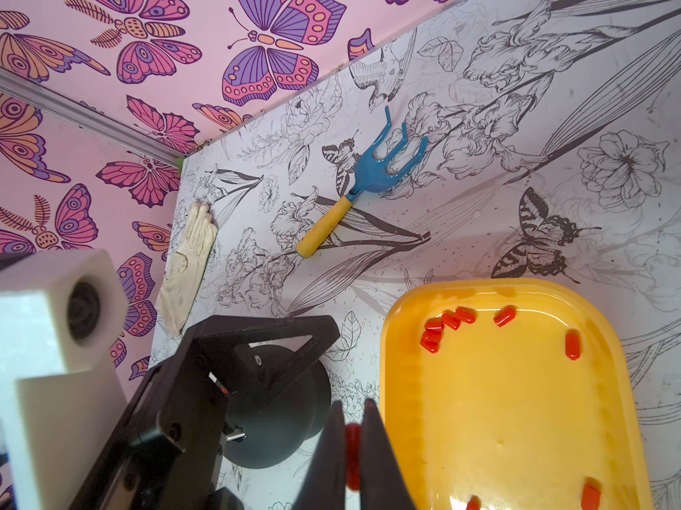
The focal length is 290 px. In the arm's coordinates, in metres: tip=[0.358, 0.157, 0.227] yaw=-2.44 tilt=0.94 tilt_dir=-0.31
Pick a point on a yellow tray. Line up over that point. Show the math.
Yellow tray: pixel (509, 421)
Where the gripper would land: (493, 373)
Offset right in the image ≈ 0.008 m
Offset up in the image ≈ -0.036 m
Image right, in the arm's axes = (cos(yaw), sin(yaw)) = (cos(-2.44), sin(-2.44)) = (-0.764, -0.645)
Image up, in the arm's axes = (-sin(yaw), cos(yaw)) = (0.645, -0.764)
Move = offset right × image right + offset up × image up = 0.008 × (-0.764, -0.645) + (-0.036) × (0.645, -0.764) = (-0.029, 0.022) m
New position = tip + move = (0.358, 0.157) + (-0.029, 0.022) = (0.329, 0.179) m
Length of the move = √((-0.029)² + 0.022²) = 0.036 m
Lined up before the move (within 0.02 m)? 0.036 ≥ 0.02, so no
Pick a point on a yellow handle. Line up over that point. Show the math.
Yellow handle: pixel (320, 231)
Where the gripper would land: (493, 373)
Offset right in the image ≈ -0.195 m
Offset up in the image ≈ 0.160 m
Image right, in the arm's axes = (cos(yaw), sin(yaw)) = (cos(-2.44), sin(-2.44)) = (-0.764, -0.645)
Image up, in the arm's axes = (-sin(yaw), cos(yaw)) = (0.645, -0.764)
Move = offset right × image right + offset up × image up = -0.195 × (-0.764, -0.645) + 0.160 × (0.645, -0.764) = (0.252, 0.004) m
New position = tip + move = (0.358, 0.157) + (0.252, 0.004) = (0.610, 0.161) m
Length of the move = √(0.252² + 0.004²) = 0.252 m
Lined up before the move (within 0.02 m)? 0.252 ≥ 0.02, so no
